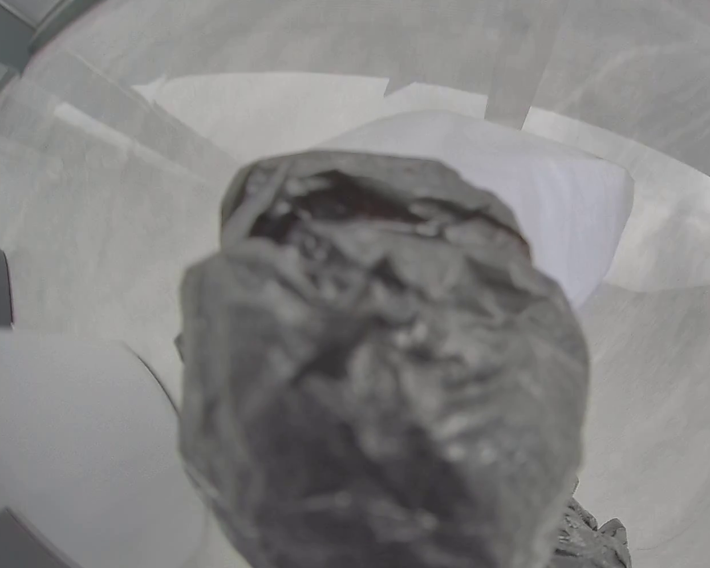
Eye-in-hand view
- Which is the more distant of the spot at pixel column 202, row 116 and the spot at pixel column 351, row 112?
= spot at pixel column 202, row 116
- How far does the camera sit from the spot at pixel column 151, row 327, in cm? Leave out the unit.
= 18.5
- Would you say the spot at pixel column 670, row 283 is behind the spot at pixel column 219, row 163, depth-wise, from the camera's view? Return a boolean.
= false
- Need the farther of the spot at pixel column 261, row 83 and the spot at pixel column 600, row 363 from the camera.
= spot at pixel column 261, row 83
